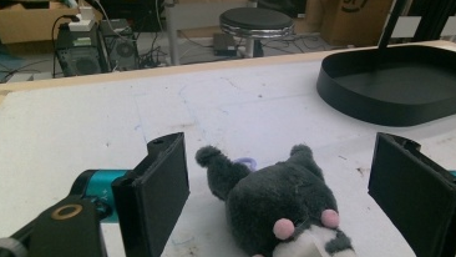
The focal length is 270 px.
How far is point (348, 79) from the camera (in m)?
0.399
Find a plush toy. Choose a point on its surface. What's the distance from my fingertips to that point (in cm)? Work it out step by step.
Where the fingertips would meet: at (278, 165), depth ≈ 11.4 cm
Plush toy: at (278, 197), depth ≈ 14.5 cm
Ahead = object depth − fingertip depth = 14.5 − 11.4 = 3.1 cm
Right of the fingertips ≈ 0.3 cm
Down from the fingertips ≈ 1.9 cm
Straight-line distance = √(ahead² + right² + down²) = √(3.1² + 0.3² + 1.9²) = 3.6 cm
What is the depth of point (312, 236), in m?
0.132
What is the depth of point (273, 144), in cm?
26.6
